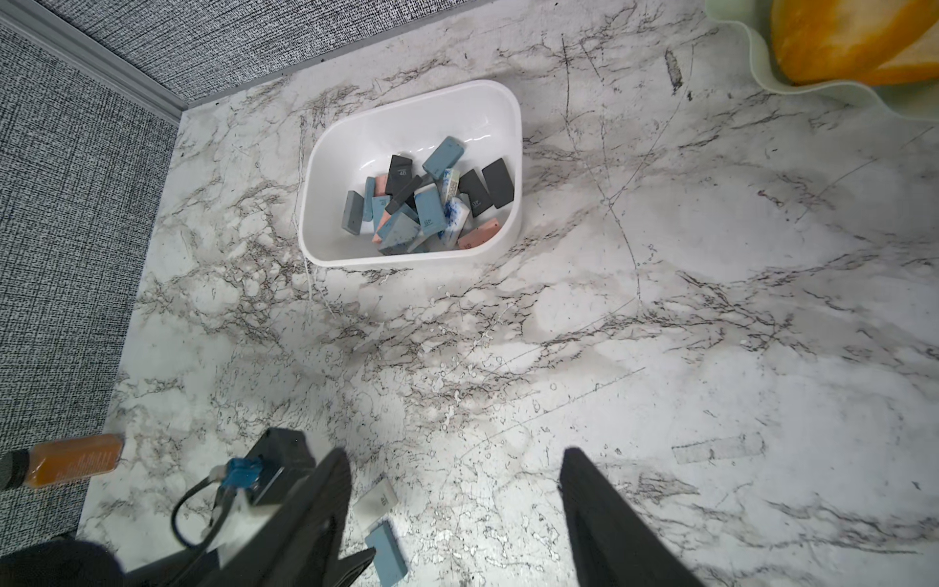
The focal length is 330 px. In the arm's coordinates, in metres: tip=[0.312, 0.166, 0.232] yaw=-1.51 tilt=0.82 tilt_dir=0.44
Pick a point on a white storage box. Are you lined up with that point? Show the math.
White storage box: pixel (406, 117)
Going straight down, the gripper lands at: (550, 417)
Error right in the image ≈ -0.127 m
Error up in the image ≈ 0.287 m
Image right, in the arm's axes = (cos(yaw), sin(yaw)) = (cos(-1.51), sin(-1.51)) = (0.061, -0.998)
Image up, in the arm's axes = (-sin(yaw), cos(yaw)) = (0.998, 0.061)
Move = error right × image right + error up × image up = -0.127 × (0.061, -0.998) + 0.287 × (0.998, 0.061) = (0.279, 0.144) m
Target = tip + move = (0.312, 0.166) + (0.279, 0.144) = (0.591, 0.310) m
Length of the move = √(0.279² + 0.144²) = 0.314 m
Lined up (within 0.02 m)? 0.314 ≥ 0.02, so no
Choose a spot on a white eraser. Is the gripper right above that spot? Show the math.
White eraser: pixel (375, 499)
Going straight down, the gripper lands at: (550, 417)
Error right in the image ≈ -0.176 m
Error up in the image ≈ -0.078 m
Image right, in the arm's axes = (cos(yaw), sin(yaw)) = (cos(-1.51), sin(-1.51)) = (0.061, -0.998)
Image up, in the arm's axes = (-sin(yaw), cos(yaw)) = (0.998, 0.061)
Move = error right × image right + error up × image up = -0.176 × (0.061, -0.998) + (-0.078) × (0.998, 0.061) = (-0.089, 0.171) m
Target = tip + move = (0.312, 0.166) + (-0.089, 0.171) = (0.223, 0.337) m
Length of the move = √((-0.089)² + 0.171²) = 0.193 m
Lined up (within 0.02 m)? 0.193 ≥ 0.02, so no
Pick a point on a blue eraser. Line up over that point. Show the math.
Blue eraser: pixel (386, 553)
Going straight down, the gripper lands at: (550, 417)
Error right in the image ≈ -0.157 m
Error up in the image ≈ -0.117 m
Image right, in the arm's axes = (cos(yaw), sin(yaw)) = (cos(-1.51), sin(-1.51)) = (0.061, -0.998)
Image up, in the arm's axes = (-sin(yaw), cos(yaw)) = (0.998, 0.061)
Move = error right × image right + error up × image up = -0.157 × (0.061, -0.998) + (-0.117) × (0.998, 0.061) = (-0.126, 0.150) m
Target = tip + move = (0.312, 0.166) + (-0.126, 0.150) = (0.186, 0.316) m
Length of the move = √((-0.126)² + 0.150²) = 0.196 m
Lined up to begin with (within 0.02 m)? 0.196 ≥ 0.02, so no
